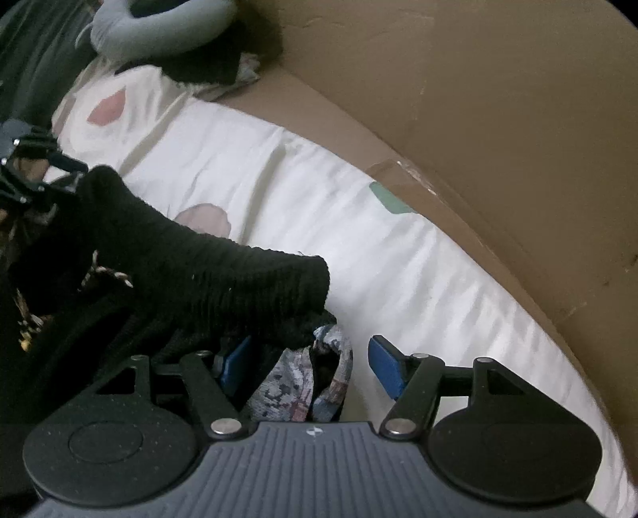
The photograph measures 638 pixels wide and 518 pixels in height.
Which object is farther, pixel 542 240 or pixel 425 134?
pixel 425 134

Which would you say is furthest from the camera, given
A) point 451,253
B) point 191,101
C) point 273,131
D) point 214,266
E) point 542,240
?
point 191,101

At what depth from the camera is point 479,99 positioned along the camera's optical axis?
0.527ft

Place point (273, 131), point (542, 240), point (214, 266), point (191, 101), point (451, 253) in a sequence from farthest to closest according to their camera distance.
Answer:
point (191, 101) → point (273, 131) → point (451, 253) → point (542, 240) → point (214, 266)

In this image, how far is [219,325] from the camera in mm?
134

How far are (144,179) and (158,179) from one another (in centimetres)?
2.2

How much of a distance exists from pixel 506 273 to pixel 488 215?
50 mm

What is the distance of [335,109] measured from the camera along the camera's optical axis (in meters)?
0.341

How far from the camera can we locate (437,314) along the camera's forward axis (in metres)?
0.190

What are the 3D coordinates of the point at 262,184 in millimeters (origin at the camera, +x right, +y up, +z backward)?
(-48, 74, -248)

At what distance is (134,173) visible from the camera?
10.96 inches

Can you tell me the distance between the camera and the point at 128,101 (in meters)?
0.304

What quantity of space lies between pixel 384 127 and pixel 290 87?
190 mm

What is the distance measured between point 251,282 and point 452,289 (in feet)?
0.469

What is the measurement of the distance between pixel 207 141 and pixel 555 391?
398 millimetres

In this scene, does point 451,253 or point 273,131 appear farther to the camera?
point 273,131

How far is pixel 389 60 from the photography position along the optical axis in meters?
0.218

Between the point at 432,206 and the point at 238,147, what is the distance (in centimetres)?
19.8

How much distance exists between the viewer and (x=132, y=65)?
0.322 m

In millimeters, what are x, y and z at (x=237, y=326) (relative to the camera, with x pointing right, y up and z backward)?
(-37, -27, -134)

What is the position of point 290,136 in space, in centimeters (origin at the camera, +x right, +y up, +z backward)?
(-2.7, 13.7, -28.3)

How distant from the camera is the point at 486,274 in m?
0.201

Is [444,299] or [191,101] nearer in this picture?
[444,299]
